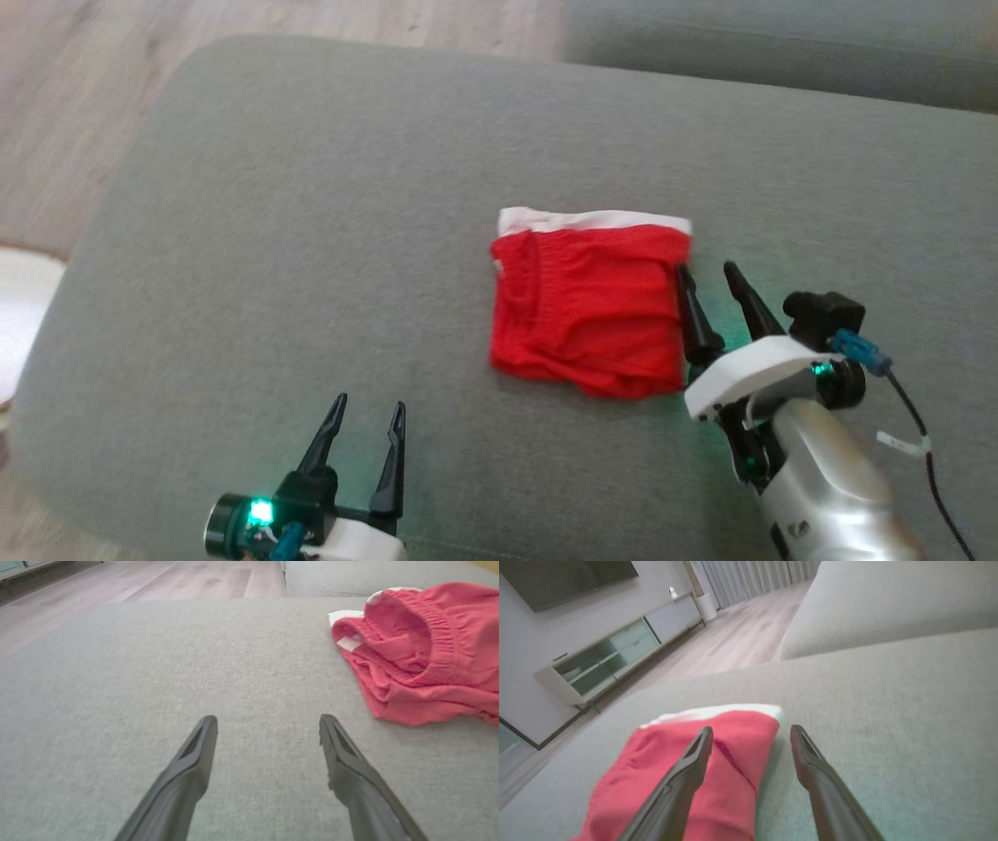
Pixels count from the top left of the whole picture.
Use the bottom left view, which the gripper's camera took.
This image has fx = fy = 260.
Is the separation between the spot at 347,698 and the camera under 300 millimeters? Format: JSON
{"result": true}
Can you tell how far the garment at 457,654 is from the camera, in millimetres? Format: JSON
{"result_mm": 160}
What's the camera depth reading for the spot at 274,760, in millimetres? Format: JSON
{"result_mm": 162}
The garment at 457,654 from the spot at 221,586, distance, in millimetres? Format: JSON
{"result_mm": 1821}
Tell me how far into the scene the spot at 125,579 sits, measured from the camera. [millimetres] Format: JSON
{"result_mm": 2001}
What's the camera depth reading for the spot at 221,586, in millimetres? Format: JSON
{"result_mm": 1785}
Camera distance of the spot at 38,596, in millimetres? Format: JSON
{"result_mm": 1740}
